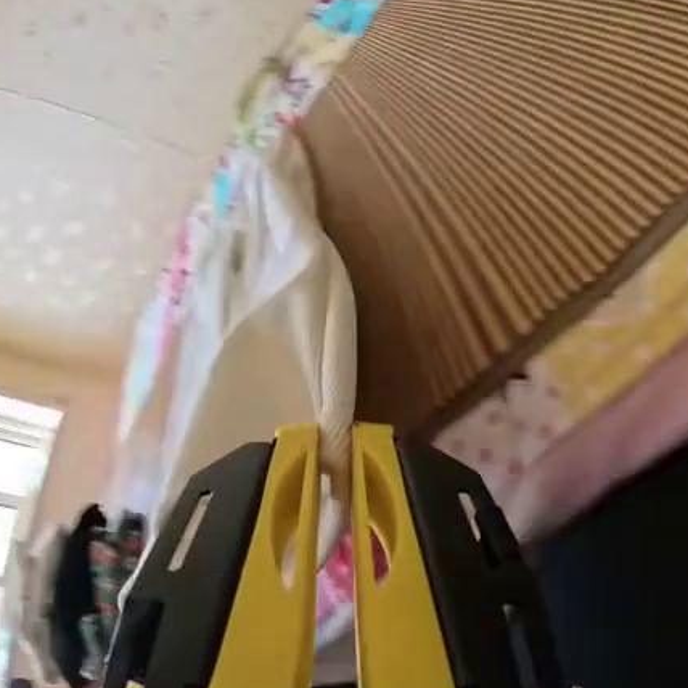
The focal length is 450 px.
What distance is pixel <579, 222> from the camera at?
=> Approximately 0.211 m.
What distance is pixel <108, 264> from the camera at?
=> Approximately 1.871 m.
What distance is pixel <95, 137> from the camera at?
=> Approximately 1.479 m.
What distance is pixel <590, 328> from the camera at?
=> Approximately 0.183 m.
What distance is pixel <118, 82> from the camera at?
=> Approximately 1.358 m.
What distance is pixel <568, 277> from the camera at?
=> Approximately 0.206 m.
